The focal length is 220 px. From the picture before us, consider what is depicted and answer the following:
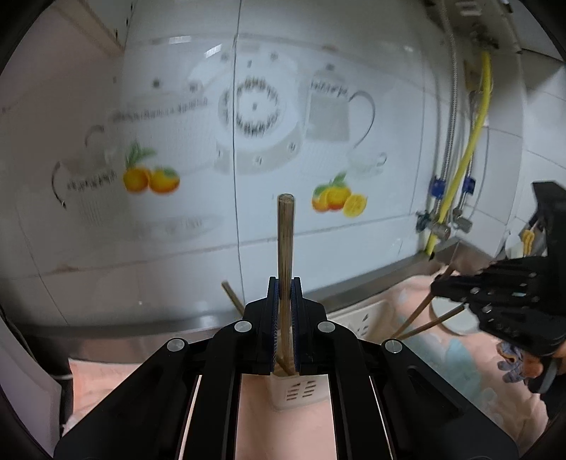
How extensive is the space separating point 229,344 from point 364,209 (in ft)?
1.008

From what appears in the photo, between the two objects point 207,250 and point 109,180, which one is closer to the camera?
point 109,180

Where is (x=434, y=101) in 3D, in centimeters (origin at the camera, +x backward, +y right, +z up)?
(-29.4, 29.0, 24.9)

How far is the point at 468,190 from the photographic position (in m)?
0.380

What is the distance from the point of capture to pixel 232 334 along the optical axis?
0.224 ft

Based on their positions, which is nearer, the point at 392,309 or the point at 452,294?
the point at 452,294

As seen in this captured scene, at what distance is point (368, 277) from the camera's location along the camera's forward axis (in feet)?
1.276

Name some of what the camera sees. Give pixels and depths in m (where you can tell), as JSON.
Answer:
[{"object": "wooden chopstick", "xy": [284, 240]}, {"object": "white slotted utensil holder", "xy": [300, 388], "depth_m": 0.211}]

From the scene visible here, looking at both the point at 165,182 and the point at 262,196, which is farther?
the point at 262,196

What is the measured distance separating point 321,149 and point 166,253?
227 millimetres

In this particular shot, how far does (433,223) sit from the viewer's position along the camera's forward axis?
0.375m

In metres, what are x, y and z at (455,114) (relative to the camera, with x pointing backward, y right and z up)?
(-0.263, 0.310, 0.209)

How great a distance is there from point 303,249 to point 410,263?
287mm

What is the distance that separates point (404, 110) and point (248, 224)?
0.302 meters

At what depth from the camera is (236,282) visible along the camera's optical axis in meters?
0.290

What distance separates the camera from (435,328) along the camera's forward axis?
373 millimetres

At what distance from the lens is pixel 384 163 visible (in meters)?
0.305

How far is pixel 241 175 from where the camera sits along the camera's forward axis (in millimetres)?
232
